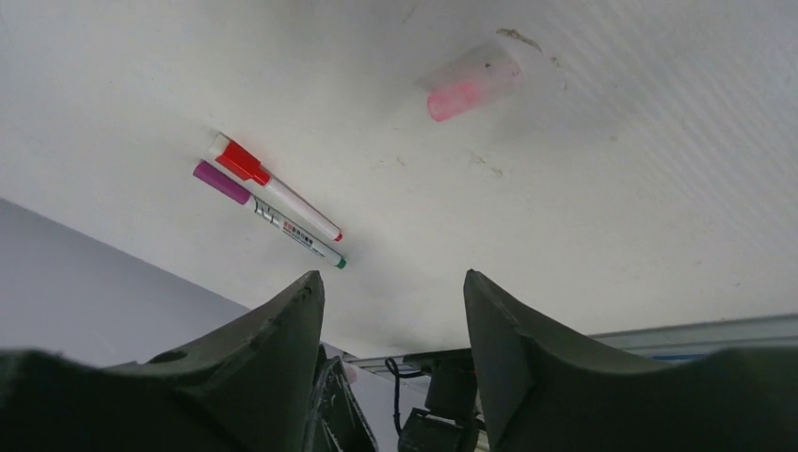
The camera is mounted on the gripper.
[request] Hey, are your fingertips off to the left of the red cap located at column 236, row 159? Return a boolean.
[reply] False
[request] Looking through the camera, how would the purple cap located at column 209, row 174 have to move, left/right, up/down and forward/back, to end up at the red cap located at column 236, row 159? Answer in mm.
[reply] right by 32, then up by 5, then back by 31
